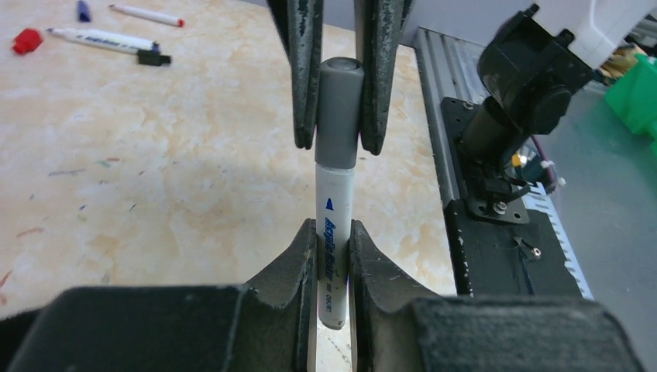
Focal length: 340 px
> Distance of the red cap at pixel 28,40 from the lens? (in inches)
Its depth is about 13.1 in.
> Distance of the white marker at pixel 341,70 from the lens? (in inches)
Its depth is about 3.3 in.
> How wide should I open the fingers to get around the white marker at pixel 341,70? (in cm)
It measures about 1.2 cm.
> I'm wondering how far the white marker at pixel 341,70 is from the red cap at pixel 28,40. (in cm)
41.2 cm
